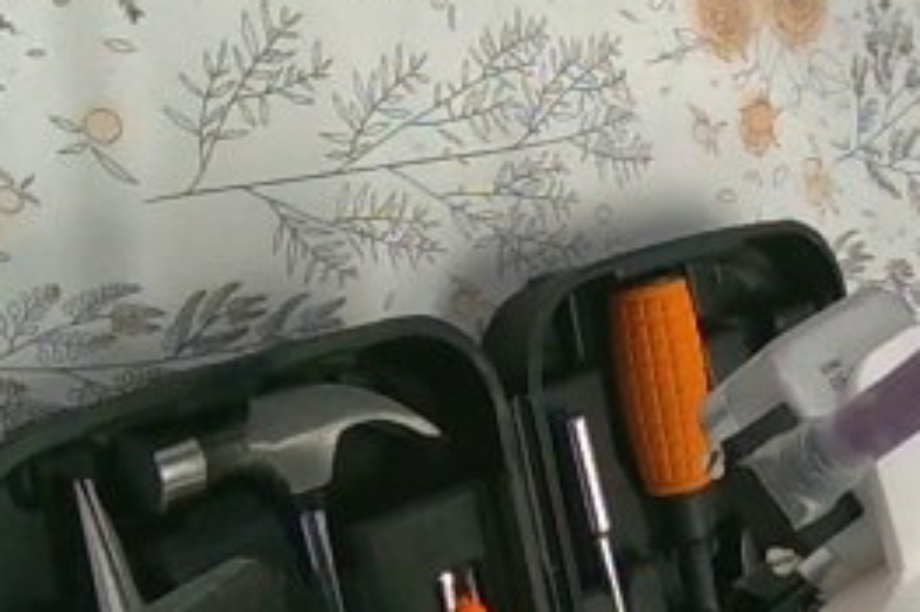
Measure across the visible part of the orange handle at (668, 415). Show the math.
Actual span ≈ 6.2 cm
Endpoints: (652, 283), (679, 495)
Span in the image = √((679 − 652)² + (495 − 283)²) = 214 px
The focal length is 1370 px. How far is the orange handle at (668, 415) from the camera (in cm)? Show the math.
Depth = focal length × actual span / span in the image = 1370 × 6.2 / 214 = 39.7 cm
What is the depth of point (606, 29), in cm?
41.5
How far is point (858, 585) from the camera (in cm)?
22.9
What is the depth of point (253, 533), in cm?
29.9
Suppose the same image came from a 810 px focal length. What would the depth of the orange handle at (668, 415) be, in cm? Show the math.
Depth = focal length × actual span / span in the image = 810 × 6.2 / 214 = 23.5 cm
